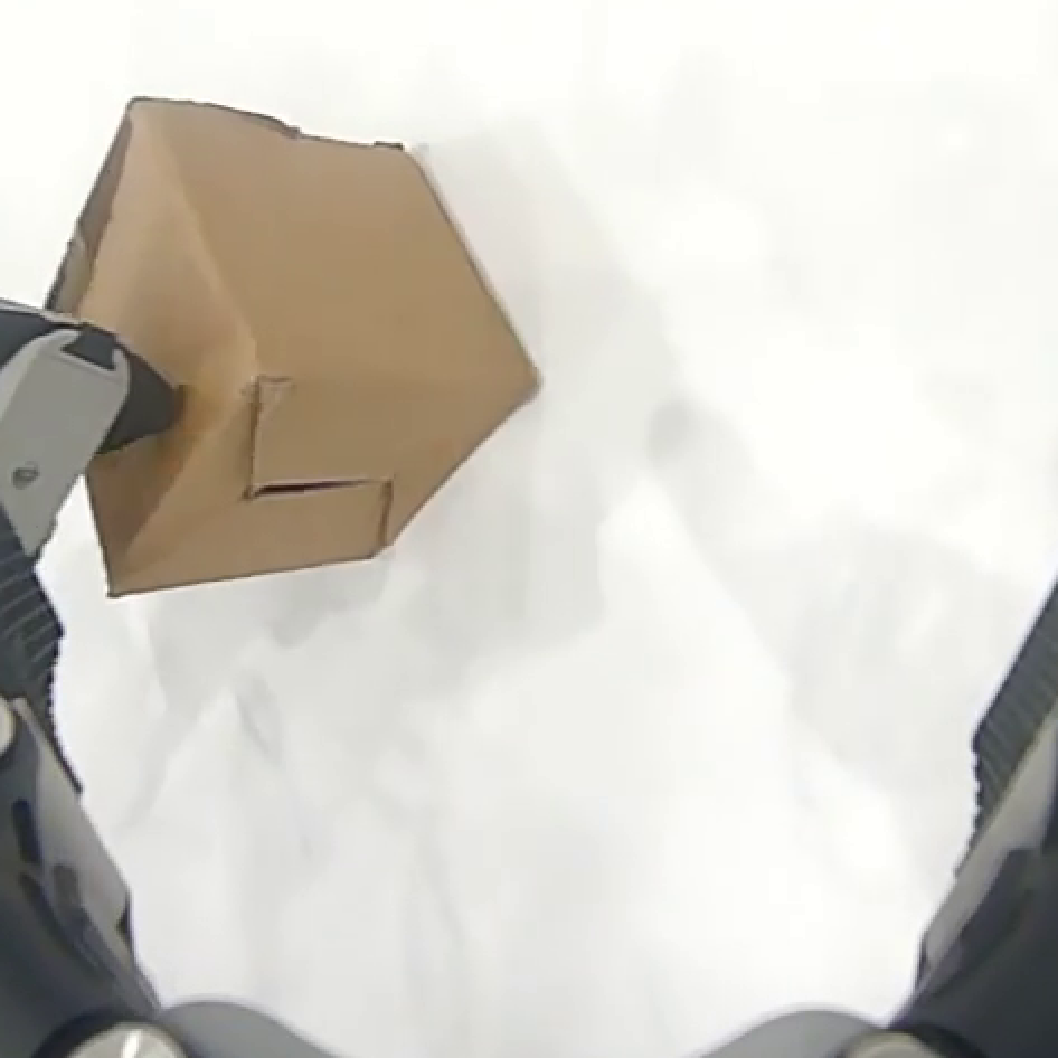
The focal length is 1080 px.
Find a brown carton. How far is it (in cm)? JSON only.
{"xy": [305, 329], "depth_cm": 22.4}
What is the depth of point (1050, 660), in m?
0.09
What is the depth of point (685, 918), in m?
0.22
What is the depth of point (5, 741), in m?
0.08
